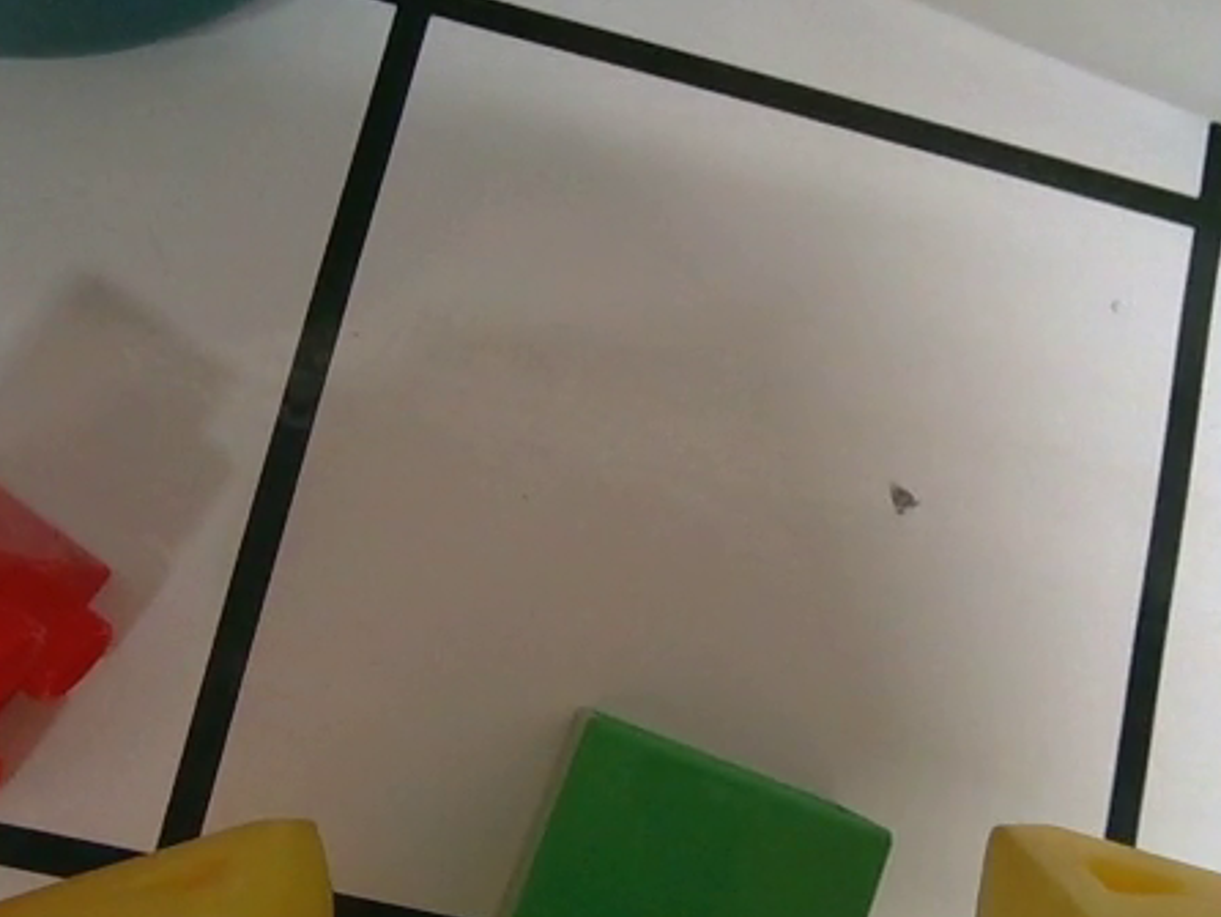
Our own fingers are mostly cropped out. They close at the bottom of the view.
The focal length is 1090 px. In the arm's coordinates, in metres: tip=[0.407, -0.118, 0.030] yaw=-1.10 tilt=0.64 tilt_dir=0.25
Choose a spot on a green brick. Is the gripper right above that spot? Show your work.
Green brick: at (688, 915)
Where the gripper would land: (647, 869)
Offset right in the image ~ 0.003 m
Offset up in the image ~ -0.005 m
Image right, in the arm's axes = (cos(yaw), sin(yaw)) = (cos(-1.10), sin(-1.10)) = (0.454, -0.891)
Image up, in the arm's axes = (-sin(yaw), cos(yaw)) = (0.891, 0.454)
Move = offset right * image right + offset up * image up = 0.003 * (0.454, -0.891) + (-0.005) * (0.891, 0.454) = (-0.003, -0.005) m
Target = tip + move = (0.407, -0.118) + (-0.003, -0.005) = (0.404, -0.123) m
Distance to move = sqrt((-0.003)**2 + (-0.005)**2) = 0.006 m
Lined up (within 0.02 m)? 0.006 < 0.02, so yes
